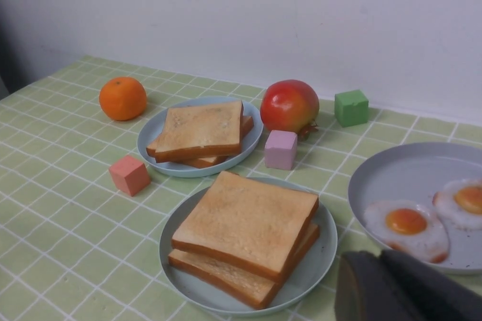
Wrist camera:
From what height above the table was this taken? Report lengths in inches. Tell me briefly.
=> The lens's height over the table is 14.1 in.
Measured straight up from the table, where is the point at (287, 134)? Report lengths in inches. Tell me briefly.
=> The point at (287, 134) is 1.4 in above the table.
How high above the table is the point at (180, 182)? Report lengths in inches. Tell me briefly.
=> Relative to the table, the height of the point at (180, 182) is 0.0 in.
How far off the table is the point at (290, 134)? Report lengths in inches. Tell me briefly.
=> Measured up from the table, the point at (290, 134) is at 1.4 in.
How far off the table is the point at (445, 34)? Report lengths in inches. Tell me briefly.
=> Measured up from the table, the point at (445, 34) is at 4.2 in.
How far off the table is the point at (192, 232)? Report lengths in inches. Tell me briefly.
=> The point at (192, 232) is 1.8 in above the table.
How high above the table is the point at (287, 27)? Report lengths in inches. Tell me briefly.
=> Relative to the table, the height of the point at (287, 27) is 4.0 in.
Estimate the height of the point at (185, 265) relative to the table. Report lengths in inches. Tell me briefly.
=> The point at (185, 265) is 0.6 in above the table.
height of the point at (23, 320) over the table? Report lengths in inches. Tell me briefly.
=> Relative to the table, the height of the point at (23, 320) is 0.0 in.
